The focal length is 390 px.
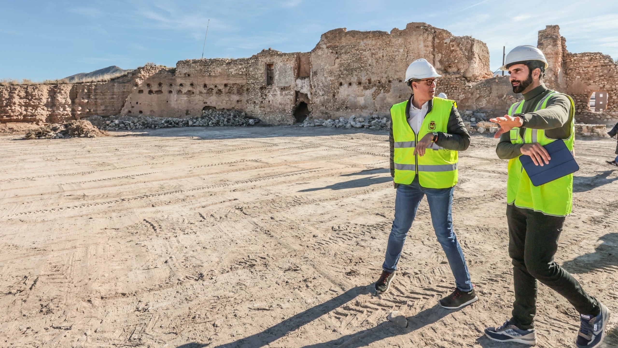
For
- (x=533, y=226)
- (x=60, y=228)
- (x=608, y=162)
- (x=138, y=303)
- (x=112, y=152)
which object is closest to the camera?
(x=533, y=226)

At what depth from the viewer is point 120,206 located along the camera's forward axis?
571 centimetres

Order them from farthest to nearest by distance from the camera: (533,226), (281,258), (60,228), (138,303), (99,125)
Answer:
1. (99,125)
2. (60,228)
3. (281,258)
4. (138,303)
5. (533,226)

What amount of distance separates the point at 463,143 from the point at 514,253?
31.0 inches

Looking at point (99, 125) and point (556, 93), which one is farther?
point (99, 125)

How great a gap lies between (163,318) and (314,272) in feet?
4.39

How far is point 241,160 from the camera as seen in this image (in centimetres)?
965

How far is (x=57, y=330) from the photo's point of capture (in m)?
2.68

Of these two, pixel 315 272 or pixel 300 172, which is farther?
pixel 300 172

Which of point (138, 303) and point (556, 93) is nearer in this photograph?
point (556, 93)

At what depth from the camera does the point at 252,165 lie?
8922 millimetres

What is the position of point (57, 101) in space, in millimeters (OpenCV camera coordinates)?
(-14115, -4065, 21750)

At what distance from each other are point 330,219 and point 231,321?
2.45m

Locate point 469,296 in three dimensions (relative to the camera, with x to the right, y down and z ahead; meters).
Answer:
(1.19, 0.90, 2.88)

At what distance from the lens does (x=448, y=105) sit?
111 inches

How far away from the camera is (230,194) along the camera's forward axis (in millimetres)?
6371

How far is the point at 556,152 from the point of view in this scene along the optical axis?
2117mm

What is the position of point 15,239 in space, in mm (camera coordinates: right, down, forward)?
(-3307, 741, 4375)

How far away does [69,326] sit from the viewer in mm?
2721

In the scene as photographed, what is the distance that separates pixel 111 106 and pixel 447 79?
18.7 m

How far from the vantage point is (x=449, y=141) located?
2672 millimetres

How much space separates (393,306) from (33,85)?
24779mm

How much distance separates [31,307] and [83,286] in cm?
38
